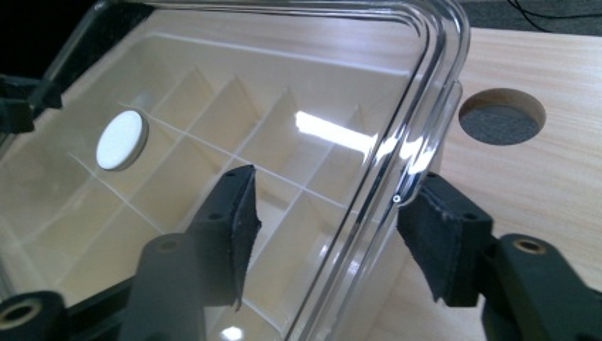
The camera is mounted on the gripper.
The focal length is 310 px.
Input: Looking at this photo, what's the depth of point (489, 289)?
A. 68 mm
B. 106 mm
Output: A.
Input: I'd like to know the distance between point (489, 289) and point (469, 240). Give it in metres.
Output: 0.011 m.
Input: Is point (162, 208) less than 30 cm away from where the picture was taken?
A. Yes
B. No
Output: A.
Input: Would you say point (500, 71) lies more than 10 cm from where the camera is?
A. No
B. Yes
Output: B.
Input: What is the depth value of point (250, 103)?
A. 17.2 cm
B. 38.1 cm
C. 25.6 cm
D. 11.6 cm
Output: C.
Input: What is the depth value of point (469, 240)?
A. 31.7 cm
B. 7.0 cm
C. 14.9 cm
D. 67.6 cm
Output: B.
